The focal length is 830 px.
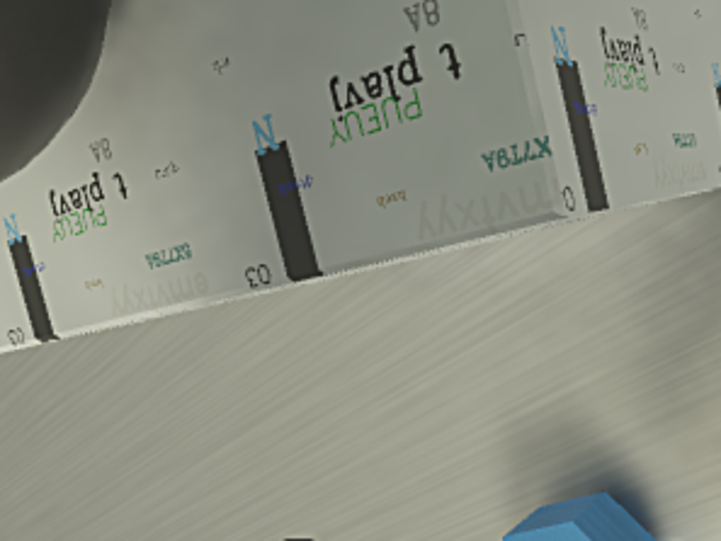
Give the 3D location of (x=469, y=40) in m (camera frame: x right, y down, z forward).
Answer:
(0.011, -0.021, 0.078)

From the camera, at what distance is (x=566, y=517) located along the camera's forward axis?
0.555 ft

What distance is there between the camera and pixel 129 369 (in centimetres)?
28.2

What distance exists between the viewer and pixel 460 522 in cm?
20.6

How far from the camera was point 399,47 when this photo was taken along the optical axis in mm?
83

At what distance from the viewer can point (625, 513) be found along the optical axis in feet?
0.570

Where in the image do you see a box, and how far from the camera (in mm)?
[372,13], 85 mm

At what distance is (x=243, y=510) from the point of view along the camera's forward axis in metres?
0.258

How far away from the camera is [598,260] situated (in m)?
0.171

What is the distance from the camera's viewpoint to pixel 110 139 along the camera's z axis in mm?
114
